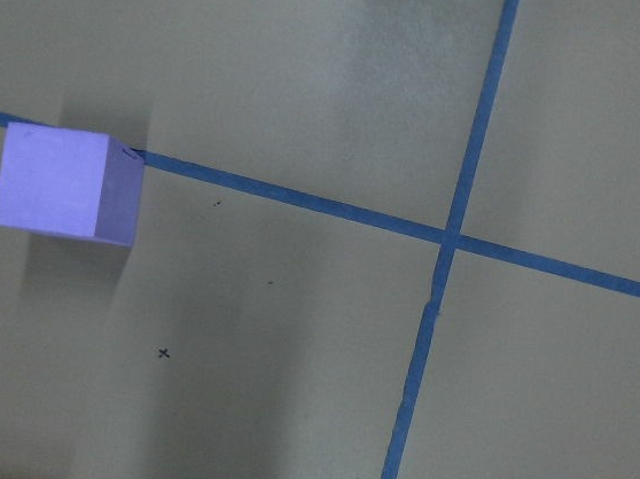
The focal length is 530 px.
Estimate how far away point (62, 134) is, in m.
0.301
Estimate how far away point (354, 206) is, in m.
0.360
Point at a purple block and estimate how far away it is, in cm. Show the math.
Position in the image: (69, 183)
Opposite edges: (62, 236), (77, 131)
Span in the image = sqrt((77 - 62)^2 + (236 - 131)^2) = 106 px
Physical span: about 6.1 cm
Depth = focal length * physical span / span in the image = 530 * 6.1 / 106 = 30.5 cm
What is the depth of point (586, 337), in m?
0.355
